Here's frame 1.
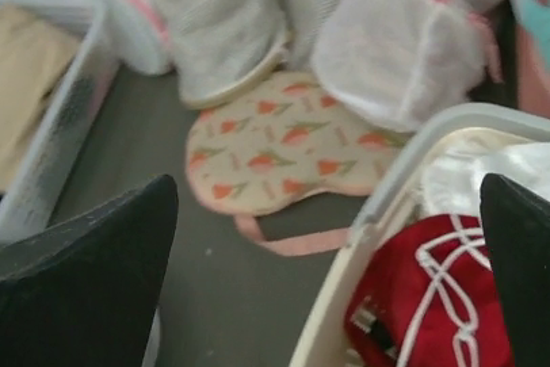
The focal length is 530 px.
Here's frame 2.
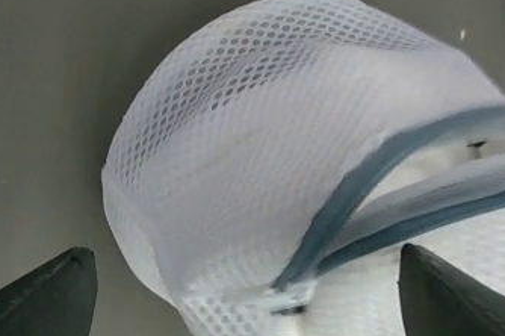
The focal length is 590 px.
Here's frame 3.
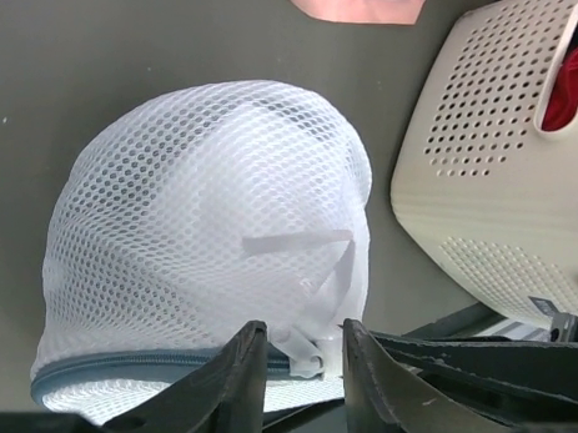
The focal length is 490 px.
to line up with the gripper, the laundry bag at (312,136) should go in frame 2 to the left.
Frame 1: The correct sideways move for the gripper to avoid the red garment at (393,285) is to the left.
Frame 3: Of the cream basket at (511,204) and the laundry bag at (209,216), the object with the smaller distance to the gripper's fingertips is the laundry bag.
